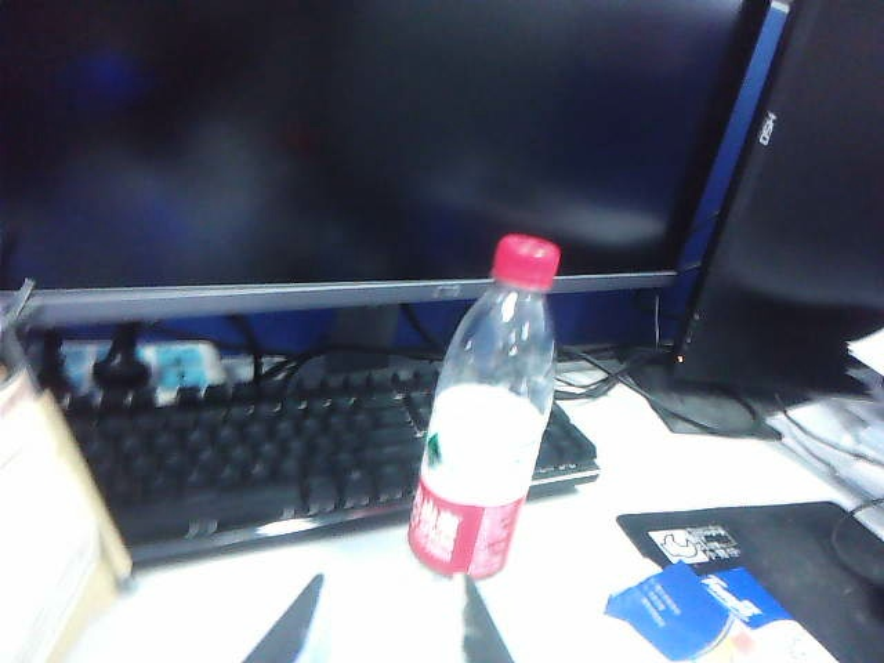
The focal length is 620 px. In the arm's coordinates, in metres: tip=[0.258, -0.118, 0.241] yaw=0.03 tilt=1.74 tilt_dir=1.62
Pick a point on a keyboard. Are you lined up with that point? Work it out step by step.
Keyboard: pixel (263, 444)
Spot straight below the gripper: below the picture
Gap right in the picture ≈ -0.098 m
Gap up in the picture ≈ 0.295 m
Picture right, in the arm's axes = (cos(yaw), sin(yaw)) = (cos(0.03), sin(0.03)) = (1.000, 0.030)
Picture up, in the arm's axes = (-sin(yaw), cos(yaw)) = (-0.030, 1.000)
Move = gap right × picture right + gap up × picture up = -0.098 × (1.000, 0.030) + 0.295 × (-0.030, 1.000) = (-0.107, 0.292) m
Target = tip + move = (0.258, -0.118) + (-0.107, 0.292) = (0.151, 0.174) m
Length of the move = √((-0.107)² + 0.292²) = 0.311 m
Lined up (within 0.02 m)? 0.311 ≥ 0.02, so no
